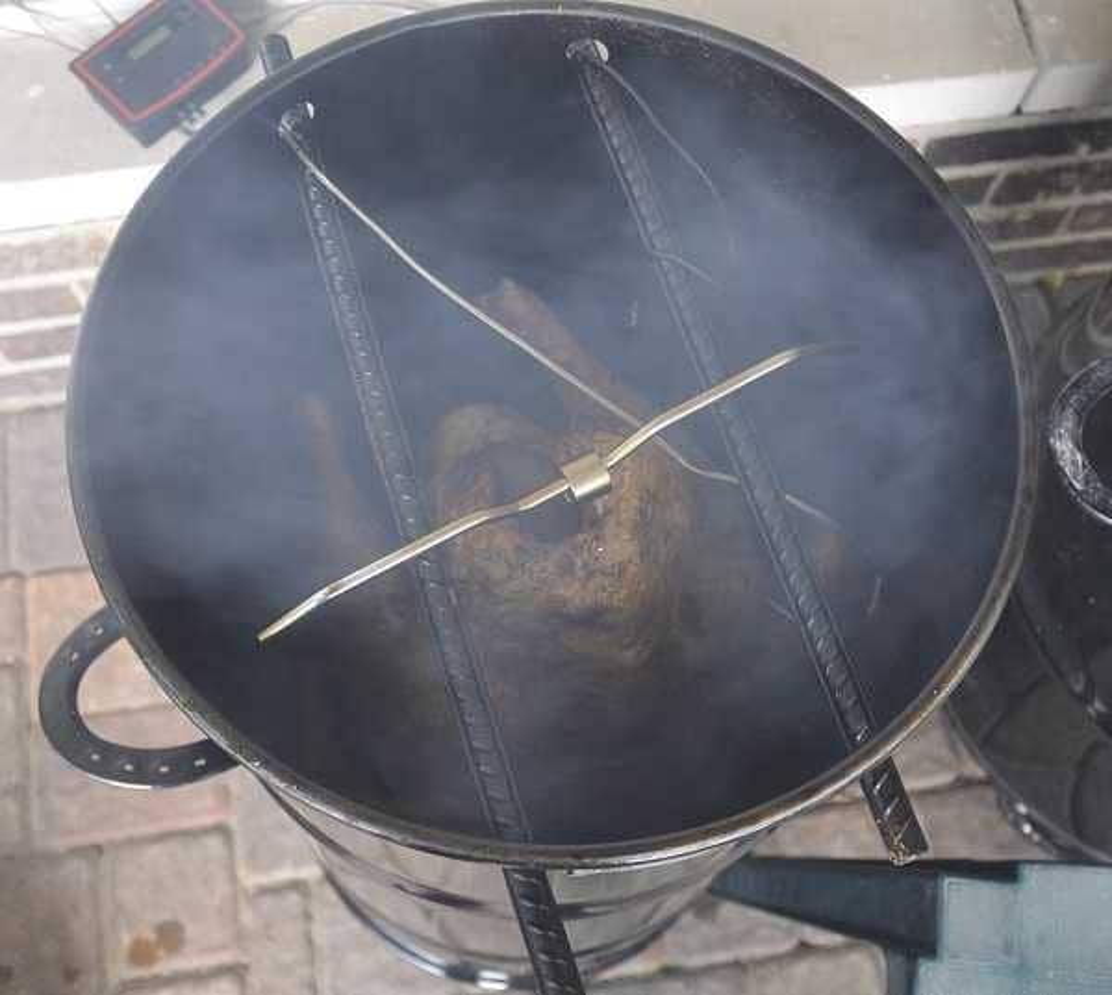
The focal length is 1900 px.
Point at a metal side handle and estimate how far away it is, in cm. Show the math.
Location: (99, 747)
Endpoints: (50, 658), (176, 786)
Apparent span = √((176 − 50)² + (786 − 658)²) = 180 px
Actual span ≈ 9.5 cm
Distance from the camera = focal length × actual span / apparent span = 1900 × 9.5 / 180 = 100.3 cm
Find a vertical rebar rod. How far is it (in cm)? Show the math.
Location: (427, 569)
Endpoints: (271, 36), (560, 992)
Apparent span = √((560 − 271)² + (992 − 36)²) = 999 px
Actual span ≈ 49.2 cm
Distance from the camera = focal length × actual span / apparent span = 1900 × 49.2 / 999 = 93.6 cm
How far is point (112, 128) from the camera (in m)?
1.253
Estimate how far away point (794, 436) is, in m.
1.110
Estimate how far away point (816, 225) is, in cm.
105.1
